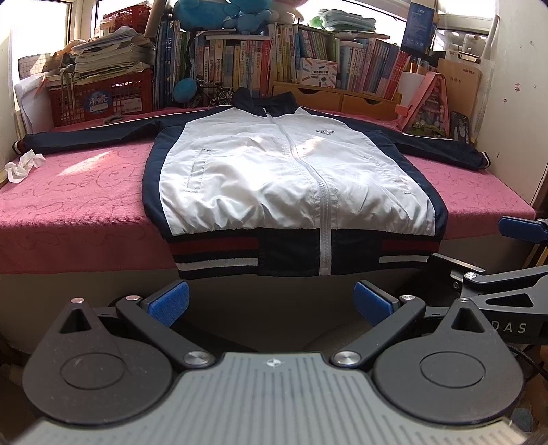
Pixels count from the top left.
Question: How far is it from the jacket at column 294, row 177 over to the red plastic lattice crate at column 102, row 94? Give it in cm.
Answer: 69.3 cm

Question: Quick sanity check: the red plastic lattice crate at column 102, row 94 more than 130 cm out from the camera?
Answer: no

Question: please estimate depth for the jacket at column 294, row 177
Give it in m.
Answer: 0.296 m

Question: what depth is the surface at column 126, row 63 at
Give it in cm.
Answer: 50.9 cm

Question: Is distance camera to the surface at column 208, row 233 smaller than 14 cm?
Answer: no

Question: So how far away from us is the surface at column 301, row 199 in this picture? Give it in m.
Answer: 0.269 m

